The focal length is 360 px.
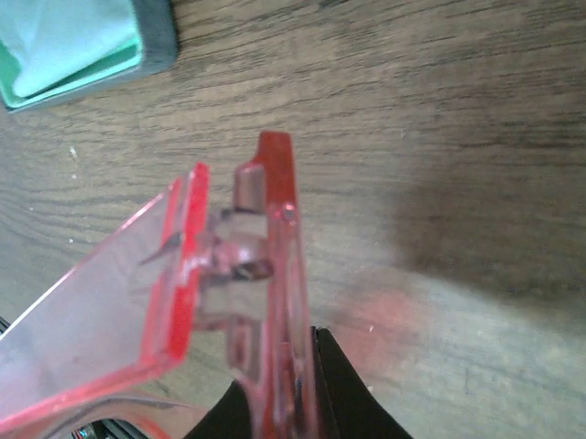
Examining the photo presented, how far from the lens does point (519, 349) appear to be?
0.312 feet

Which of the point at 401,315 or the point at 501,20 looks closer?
the point at 501,20

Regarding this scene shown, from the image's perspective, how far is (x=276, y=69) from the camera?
112 millimetres

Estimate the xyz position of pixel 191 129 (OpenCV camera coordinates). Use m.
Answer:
(-0.041, -0.037, 0.145)

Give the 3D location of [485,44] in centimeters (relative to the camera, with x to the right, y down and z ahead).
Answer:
(4.3, -3.8, 7.7)

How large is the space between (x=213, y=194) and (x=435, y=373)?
0.347ft

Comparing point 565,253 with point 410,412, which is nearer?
point 565,253

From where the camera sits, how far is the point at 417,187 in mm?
97

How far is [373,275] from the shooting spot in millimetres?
116

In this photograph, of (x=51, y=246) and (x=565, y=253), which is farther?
(x=51, y=246)

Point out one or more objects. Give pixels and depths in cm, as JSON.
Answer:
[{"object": "teal cloth", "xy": [82, 46], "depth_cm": 15.6}]

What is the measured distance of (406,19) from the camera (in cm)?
8.5

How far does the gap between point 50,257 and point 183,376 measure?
0.19m

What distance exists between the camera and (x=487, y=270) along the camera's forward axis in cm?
9.3

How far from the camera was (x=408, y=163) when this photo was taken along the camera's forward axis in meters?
0.10

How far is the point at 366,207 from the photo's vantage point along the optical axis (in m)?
0.11

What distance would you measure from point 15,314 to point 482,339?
0.62 metres

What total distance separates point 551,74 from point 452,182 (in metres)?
0.03
